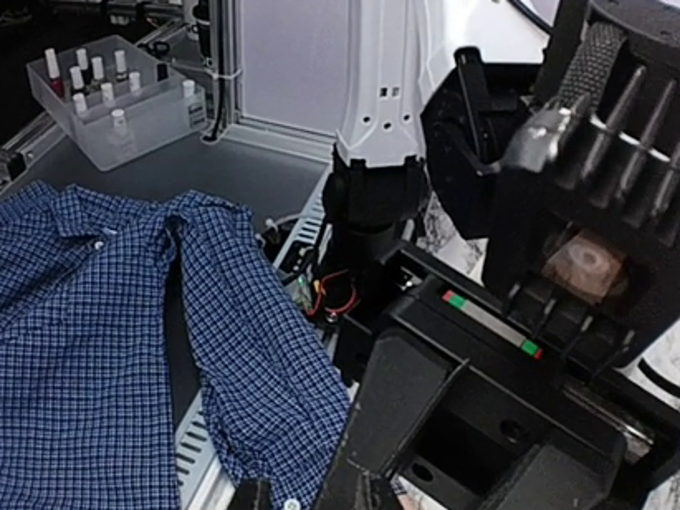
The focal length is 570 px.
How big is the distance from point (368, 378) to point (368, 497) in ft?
0.139

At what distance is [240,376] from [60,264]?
220 millimetres

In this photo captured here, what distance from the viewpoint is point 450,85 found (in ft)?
0.838

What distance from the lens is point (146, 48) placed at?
0.952 meters

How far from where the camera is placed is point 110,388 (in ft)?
1.482

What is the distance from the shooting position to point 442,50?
258 millimetres

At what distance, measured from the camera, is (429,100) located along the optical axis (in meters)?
0.269

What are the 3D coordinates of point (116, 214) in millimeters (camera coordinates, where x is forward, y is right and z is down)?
(593, -245, -42)

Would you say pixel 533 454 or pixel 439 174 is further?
pixel 439 174

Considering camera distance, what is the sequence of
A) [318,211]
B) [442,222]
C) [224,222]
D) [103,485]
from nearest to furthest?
1. [103,485]
2. [224,222]
3. [442,222]
4. [318,211]

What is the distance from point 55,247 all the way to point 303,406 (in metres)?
0.309

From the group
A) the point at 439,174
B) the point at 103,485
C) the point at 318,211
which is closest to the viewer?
the point at 439,174

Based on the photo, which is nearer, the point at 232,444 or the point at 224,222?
the point at 232,444

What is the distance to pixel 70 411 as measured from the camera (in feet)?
1.423

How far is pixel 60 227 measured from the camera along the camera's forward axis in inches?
20.42

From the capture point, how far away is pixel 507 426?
0.437 ft

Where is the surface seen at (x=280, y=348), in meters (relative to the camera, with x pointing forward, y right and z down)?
(0.466, -0.049, 0.077)

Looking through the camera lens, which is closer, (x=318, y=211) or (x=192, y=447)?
(x=192, y=447)

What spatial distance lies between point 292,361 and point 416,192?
0.179 m

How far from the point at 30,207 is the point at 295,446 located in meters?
0.416

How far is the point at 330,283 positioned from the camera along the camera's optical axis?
55.5 centimetres

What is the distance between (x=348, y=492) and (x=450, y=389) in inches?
1.46

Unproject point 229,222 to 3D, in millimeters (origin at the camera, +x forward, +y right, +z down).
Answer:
(535, -105, -30)
